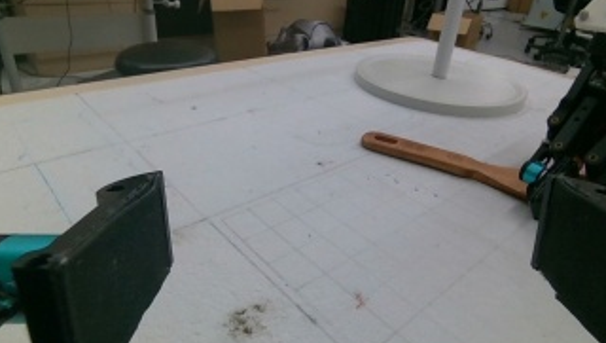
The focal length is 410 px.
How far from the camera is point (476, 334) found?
18.9 cm

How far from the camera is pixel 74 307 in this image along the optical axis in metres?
0.06

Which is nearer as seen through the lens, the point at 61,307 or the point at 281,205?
the point at 61,307

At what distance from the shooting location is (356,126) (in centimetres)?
39.3

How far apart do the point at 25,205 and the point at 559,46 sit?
3.81 metres

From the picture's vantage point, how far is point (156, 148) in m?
0.33

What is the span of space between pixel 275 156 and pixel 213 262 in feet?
0.42

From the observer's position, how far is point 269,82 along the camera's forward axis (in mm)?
494

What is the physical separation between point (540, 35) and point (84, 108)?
3.79 metres

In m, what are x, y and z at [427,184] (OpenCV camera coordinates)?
(0.093, 0.010, 0.307)

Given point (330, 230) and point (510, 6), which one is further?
point (510, 6)

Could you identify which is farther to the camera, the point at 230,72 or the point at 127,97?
the point at 230,72

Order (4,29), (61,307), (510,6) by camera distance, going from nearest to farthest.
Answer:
1. (61,307)
2. (4,29)
3. (510,6)

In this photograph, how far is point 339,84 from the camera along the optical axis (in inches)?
19.77

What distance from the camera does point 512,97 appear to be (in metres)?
0.47

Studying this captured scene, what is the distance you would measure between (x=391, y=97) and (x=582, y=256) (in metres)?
0.39

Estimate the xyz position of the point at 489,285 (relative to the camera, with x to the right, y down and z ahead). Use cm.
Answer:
(10.0, 6.1, 21.8)

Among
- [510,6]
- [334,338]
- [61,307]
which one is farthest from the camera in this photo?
[510,6]

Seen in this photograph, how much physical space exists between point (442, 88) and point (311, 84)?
0.507 feet

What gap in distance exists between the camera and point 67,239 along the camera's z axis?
66mm

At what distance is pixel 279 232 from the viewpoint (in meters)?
0.25

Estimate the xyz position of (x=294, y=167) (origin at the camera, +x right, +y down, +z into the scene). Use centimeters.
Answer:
(-0.6, -0.3, 31.7)

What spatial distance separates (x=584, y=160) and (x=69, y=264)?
0.31m
